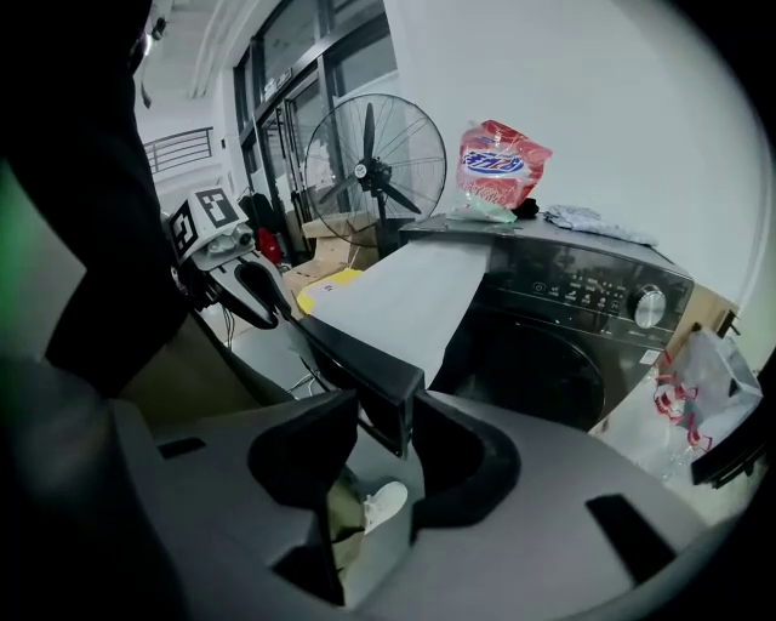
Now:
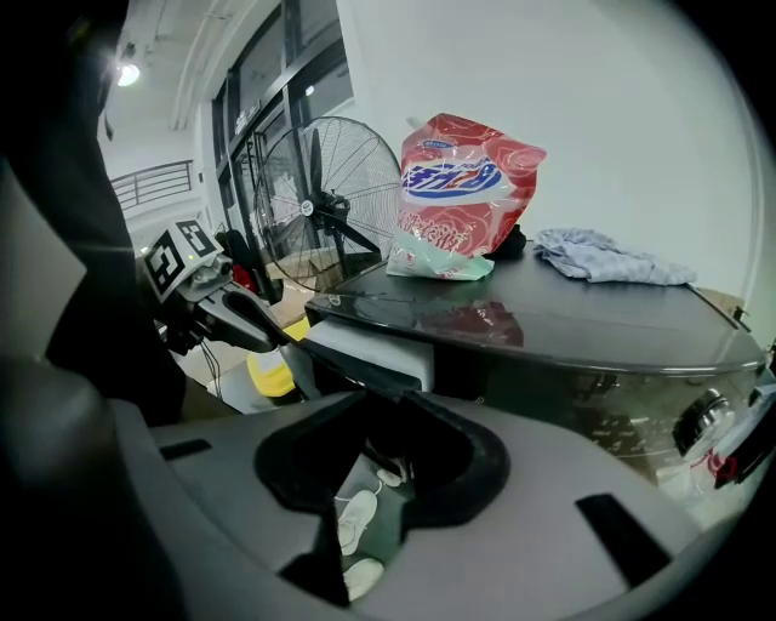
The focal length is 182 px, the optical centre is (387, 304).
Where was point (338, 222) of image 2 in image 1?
[386, 185]
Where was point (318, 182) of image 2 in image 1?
[370, 151]
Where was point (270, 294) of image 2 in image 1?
[293, 257]
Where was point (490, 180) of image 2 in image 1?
[517, 166]
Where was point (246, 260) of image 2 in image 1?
[271, 223]
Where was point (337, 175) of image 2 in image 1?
[388, 147]
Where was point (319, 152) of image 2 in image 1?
[373, 126]
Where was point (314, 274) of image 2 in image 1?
[350, 233]
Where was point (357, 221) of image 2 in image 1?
[402, 186]
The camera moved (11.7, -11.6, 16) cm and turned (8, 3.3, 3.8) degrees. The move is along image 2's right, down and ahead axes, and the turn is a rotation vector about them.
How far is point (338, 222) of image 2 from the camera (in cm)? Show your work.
Same point in image 1: (386, 185)
Lens distortion: too large to triangulate
Estimated depth ≈ 74.0 cm
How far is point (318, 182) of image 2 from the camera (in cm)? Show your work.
Same point in image 1: (370, 151)
Lens distortion: too large to triangulate
Estimated depth ≈ 66.5 cm
